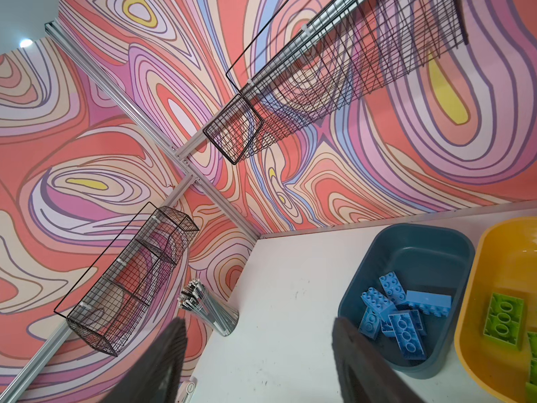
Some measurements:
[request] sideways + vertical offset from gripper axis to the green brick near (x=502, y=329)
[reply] Right 34.5 cm / down 20.1 cm.
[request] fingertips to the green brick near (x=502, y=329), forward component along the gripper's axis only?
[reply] 13.8 cm.
